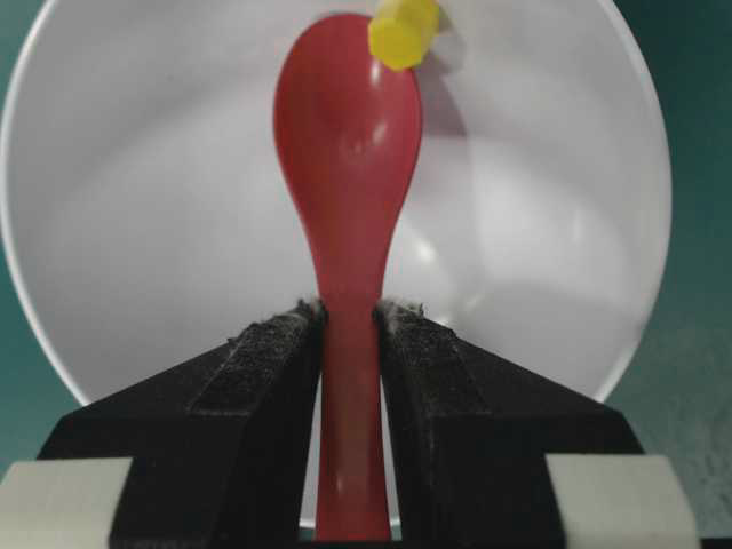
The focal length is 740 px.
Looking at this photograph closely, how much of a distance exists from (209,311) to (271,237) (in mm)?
28

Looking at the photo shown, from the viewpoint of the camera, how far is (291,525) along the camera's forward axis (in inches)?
4.59

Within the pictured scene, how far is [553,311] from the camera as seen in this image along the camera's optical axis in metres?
0.18

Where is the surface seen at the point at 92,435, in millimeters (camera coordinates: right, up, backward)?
(-30, -16, -82)

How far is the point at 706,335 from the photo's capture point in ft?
0.72

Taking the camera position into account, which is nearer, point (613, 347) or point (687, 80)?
point (613, 347)

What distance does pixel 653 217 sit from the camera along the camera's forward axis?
0.515 feet

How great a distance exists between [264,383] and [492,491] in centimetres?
3.6

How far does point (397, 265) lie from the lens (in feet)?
0.70

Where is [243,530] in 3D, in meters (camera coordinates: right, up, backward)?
(-0.013, -0.027, -0.081)

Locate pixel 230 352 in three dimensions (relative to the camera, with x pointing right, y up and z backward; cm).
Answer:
(-2.0, -1.0, -11.3)

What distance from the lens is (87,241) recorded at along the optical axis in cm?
20.0

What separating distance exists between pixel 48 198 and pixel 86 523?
0.14 meters

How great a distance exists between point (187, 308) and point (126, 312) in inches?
0.69

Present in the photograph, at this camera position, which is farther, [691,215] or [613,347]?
[691,215]

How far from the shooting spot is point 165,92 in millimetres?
197

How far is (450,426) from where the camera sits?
0.09 m

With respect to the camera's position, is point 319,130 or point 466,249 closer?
point 319,130

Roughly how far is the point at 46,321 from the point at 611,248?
0.461ft

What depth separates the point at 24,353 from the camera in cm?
27.1

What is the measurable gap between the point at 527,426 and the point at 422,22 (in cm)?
11.7
